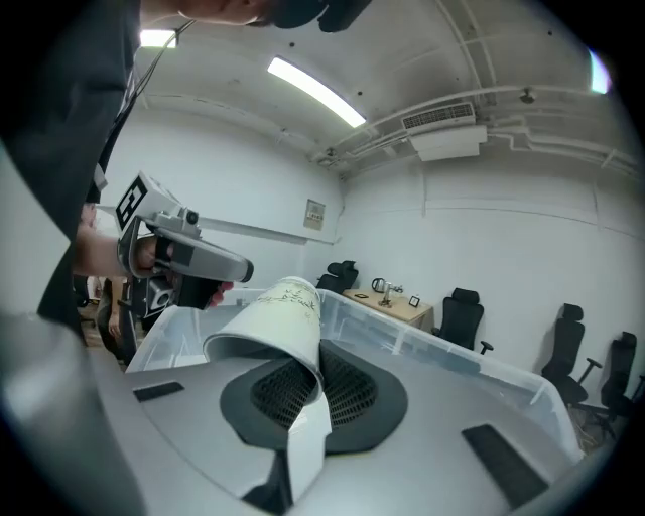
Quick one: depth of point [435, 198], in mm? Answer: 1876mm
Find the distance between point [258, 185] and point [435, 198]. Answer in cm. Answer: 271.4cm
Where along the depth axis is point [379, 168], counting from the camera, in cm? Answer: 263.9cm
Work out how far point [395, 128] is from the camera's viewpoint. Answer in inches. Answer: 70.2in
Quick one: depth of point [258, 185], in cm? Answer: 213.6cm
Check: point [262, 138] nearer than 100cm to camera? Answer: nope
